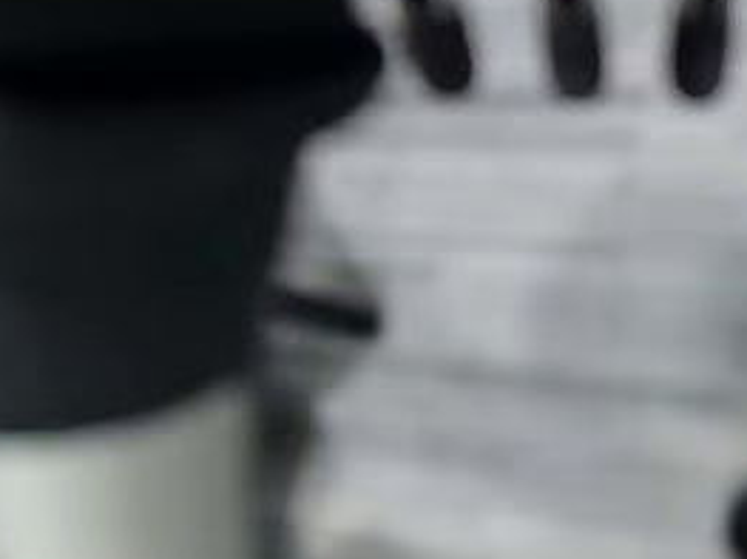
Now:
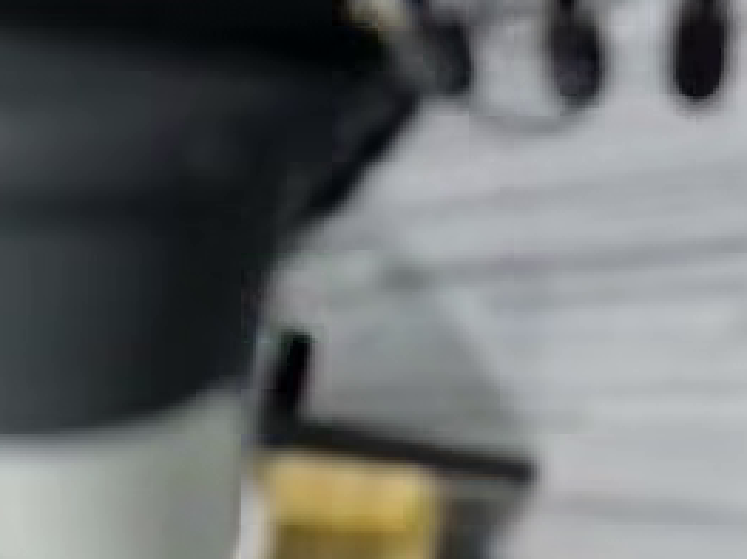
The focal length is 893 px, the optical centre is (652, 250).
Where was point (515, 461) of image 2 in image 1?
[362, 311]
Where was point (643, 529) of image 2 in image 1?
[488, 392]
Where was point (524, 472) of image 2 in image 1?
[368, 323]
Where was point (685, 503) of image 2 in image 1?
[536, 367]
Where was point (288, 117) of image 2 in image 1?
on the gripper
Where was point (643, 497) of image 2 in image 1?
[491, 359]
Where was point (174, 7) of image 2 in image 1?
on the gripper
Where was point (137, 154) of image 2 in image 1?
on the gripper
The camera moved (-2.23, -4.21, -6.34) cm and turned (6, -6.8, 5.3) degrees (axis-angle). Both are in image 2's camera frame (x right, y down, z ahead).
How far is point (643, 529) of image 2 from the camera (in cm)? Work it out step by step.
Match in image 1: (488, 392)
Lens distortion: small
Corrected for the turn = (488, 392) rotated by (-6, 6.8, -5.3) degrees = (611, 497)
Parallax in x = 611 - 643 = -32 px
Pixels from centre = 611 - 652 = -41 px
Depth = (focal length * move right - pixels from centre * move ahead) / parallax = (893 * (-2.23) - (-41) * (-6.34)) / (-32) = (-1991.39 - 259.94) / (-32) = -2251.33 / (-32) = 70.4 cm
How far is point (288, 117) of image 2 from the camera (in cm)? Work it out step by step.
Match in image 1: it moves with the camera, so can't triangulate
Depth by eye ≈ 8.2 cm
